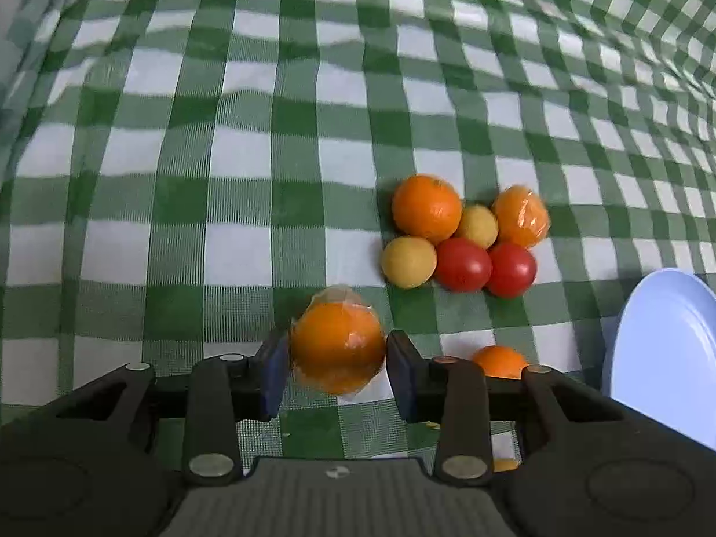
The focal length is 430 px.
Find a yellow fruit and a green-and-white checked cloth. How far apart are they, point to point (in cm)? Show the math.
Yellow fruit: at (408, 260), depth ≈ 21.8 cm
Green-and-white checked cloth: at (276, 35), depth ≈ 28.0 cm
Offset in the image plane ≈ 17.4 cm
Depth offset = 28.0 − 21.8 = 6.2 cm
Total distance = √(offset in the image plane² + depth offset²) = √(17.4² + 6.2²) = 18.5 cm
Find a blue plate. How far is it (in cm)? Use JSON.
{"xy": [675, 365], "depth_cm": 24.8}
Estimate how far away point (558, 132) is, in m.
0.31
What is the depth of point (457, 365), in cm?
10.1
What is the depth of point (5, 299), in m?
0.17
